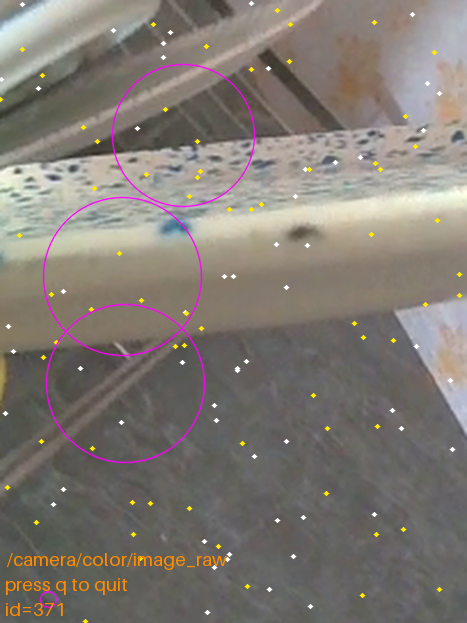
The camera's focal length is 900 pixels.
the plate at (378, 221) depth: 5.6 centimeters
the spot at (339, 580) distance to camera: 57.7 centimeters
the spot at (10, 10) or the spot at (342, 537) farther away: the spot at (342, 537)
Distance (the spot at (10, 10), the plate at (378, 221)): 45.3 centimeters
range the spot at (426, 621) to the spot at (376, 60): 39.0 centimeters
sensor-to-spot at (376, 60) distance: 63.4 centimeters
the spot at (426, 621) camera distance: 58.9 centimeters
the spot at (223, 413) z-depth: 59.7 centimeters
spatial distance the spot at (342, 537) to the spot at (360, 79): 32.6 centimeters
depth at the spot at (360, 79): 65.1 centimeters
